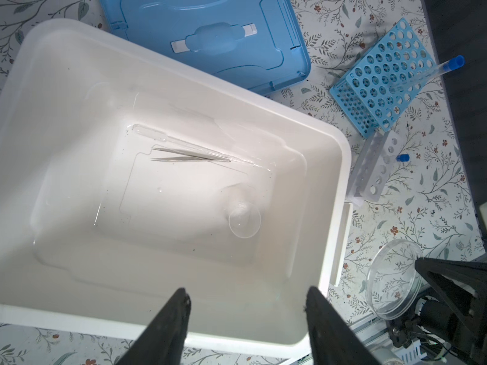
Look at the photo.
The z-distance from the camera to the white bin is 316 mm.
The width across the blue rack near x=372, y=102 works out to 134 mm.
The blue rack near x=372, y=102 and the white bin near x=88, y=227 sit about 538 mm from each other.
